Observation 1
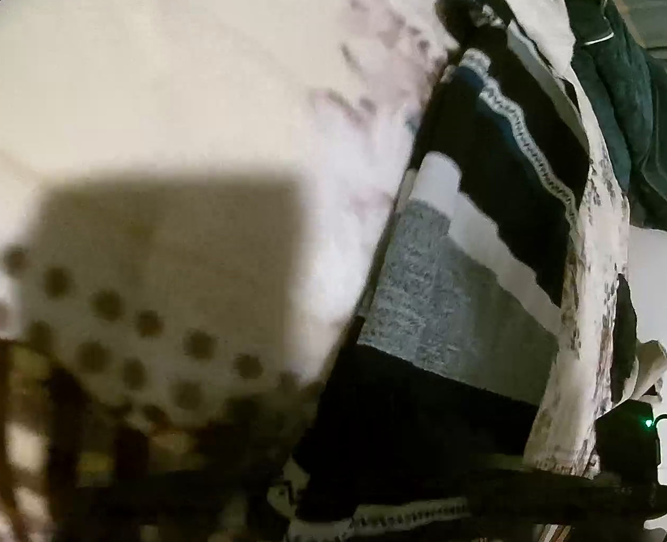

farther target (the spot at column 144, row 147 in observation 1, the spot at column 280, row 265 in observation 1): The spot at column 280, row 265 in observation 1.
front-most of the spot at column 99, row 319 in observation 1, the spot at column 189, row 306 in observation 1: The spot at column 99, row 319 in observation 1.
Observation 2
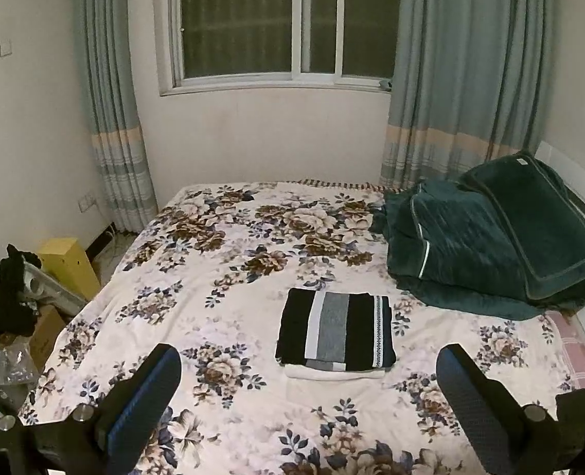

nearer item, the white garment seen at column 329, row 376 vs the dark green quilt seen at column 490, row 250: The white garment.
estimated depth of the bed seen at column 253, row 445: 21.8 inches.
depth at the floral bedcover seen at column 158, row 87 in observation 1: 4.2 inches.
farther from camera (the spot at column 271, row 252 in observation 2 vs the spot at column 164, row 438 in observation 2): The spot at column 271, row 252 in observation 2.
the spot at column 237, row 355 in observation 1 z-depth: 5.0 inches.
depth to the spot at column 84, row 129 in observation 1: 3.6 inches.
